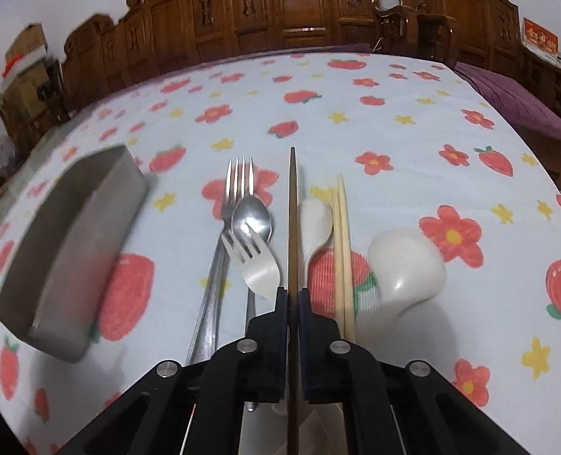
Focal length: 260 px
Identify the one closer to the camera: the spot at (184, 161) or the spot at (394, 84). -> spot at (184, 161)
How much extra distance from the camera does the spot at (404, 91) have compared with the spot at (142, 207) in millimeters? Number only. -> 87
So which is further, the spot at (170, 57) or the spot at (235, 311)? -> spot at (170, 57)
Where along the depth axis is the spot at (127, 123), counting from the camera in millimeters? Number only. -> 405
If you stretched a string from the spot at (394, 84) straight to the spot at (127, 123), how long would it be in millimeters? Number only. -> 487
